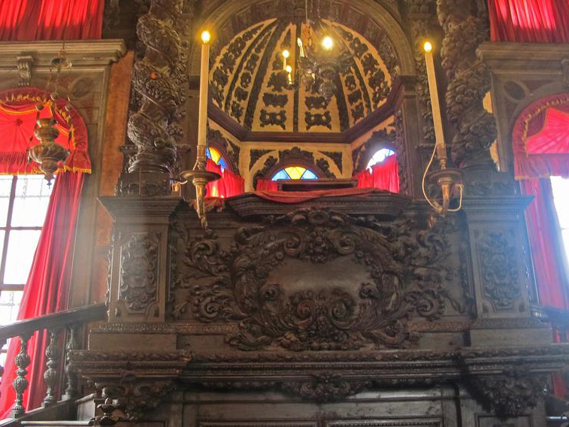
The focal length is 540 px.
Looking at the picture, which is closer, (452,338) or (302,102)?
(452,338)

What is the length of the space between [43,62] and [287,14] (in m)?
2.77

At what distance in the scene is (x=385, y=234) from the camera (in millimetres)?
2975

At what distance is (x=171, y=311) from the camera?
282cm

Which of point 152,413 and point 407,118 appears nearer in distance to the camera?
point 152,413

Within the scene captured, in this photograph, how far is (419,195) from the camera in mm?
5377

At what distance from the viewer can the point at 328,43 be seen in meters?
3.67

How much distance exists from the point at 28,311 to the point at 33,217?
1171 mm

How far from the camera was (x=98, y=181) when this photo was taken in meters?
5.47

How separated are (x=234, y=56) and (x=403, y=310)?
4779 mm

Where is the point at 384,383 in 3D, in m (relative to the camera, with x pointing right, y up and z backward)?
(0.51, -0.87, -2.77)

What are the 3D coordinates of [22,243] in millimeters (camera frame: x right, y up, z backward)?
(-2752, -320, -5744)

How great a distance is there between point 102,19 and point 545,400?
561cm

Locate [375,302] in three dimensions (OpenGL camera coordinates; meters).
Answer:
(0.48, -0.47, -2.85)

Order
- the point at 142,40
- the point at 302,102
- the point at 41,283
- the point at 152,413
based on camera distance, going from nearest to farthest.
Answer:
the point at 152,413 < the point at 142,40 < the point at 41,283 < the point at 302,102

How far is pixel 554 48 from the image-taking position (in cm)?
601

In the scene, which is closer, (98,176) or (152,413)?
(152,413)

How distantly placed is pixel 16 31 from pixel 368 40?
3.99m

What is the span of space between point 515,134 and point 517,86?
636 mm

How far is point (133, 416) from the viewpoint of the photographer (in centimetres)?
260

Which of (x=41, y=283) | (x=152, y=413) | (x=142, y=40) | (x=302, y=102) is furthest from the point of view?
(x=302, y=102)

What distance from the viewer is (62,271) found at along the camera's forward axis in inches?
204

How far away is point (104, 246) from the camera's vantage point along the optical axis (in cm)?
526
